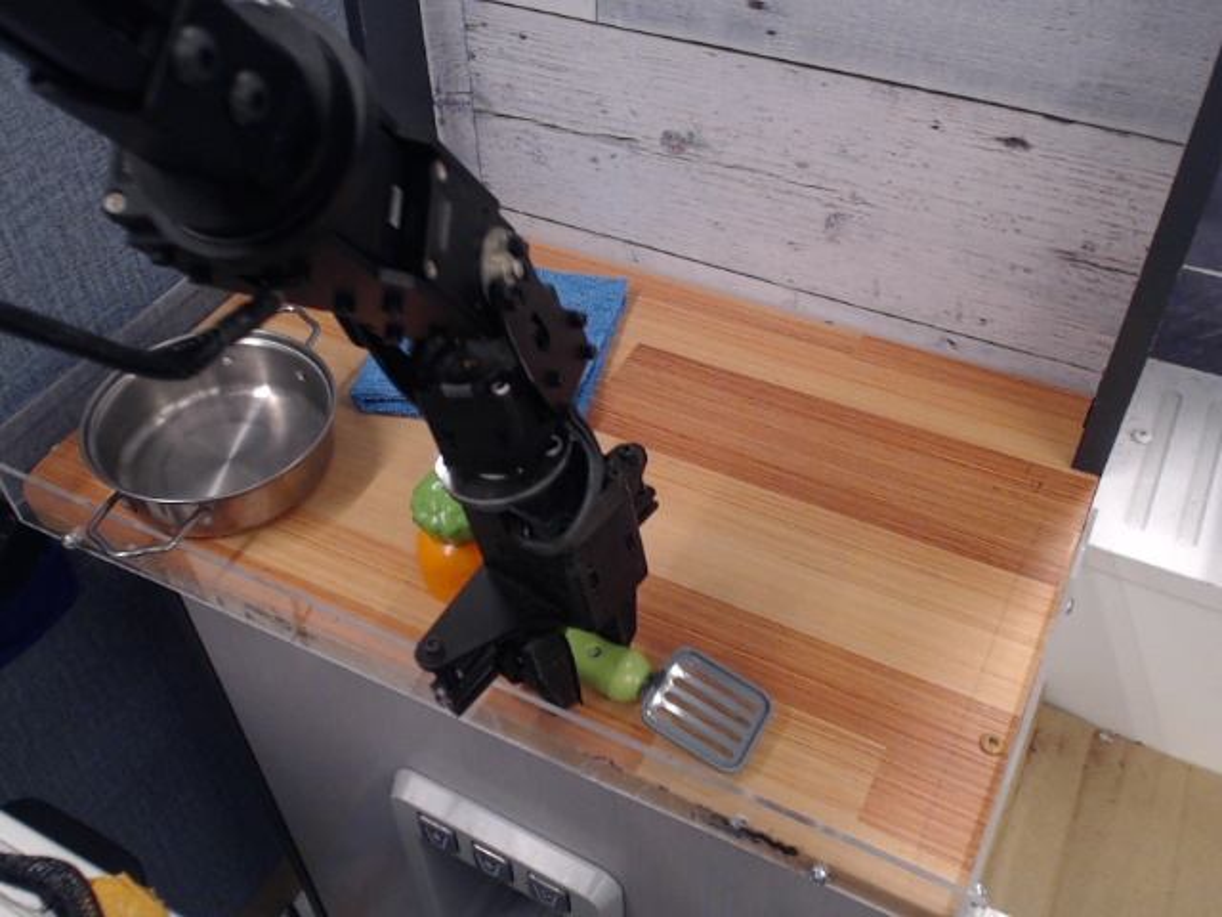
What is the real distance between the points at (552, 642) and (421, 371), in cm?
10.5
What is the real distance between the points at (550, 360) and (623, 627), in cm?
12.8
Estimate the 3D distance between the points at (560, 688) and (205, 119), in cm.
24.4
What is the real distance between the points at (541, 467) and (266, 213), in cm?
13.7
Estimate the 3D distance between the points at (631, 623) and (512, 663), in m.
0.050
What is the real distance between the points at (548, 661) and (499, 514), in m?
0.065
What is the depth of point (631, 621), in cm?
40.1
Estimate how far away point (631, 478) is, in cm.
37.5
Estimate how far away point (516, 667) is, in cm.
37.0
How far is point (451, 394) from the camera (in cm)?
30.2
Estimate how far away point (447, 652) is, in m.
0.341
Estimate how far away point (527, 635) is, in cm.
35.8
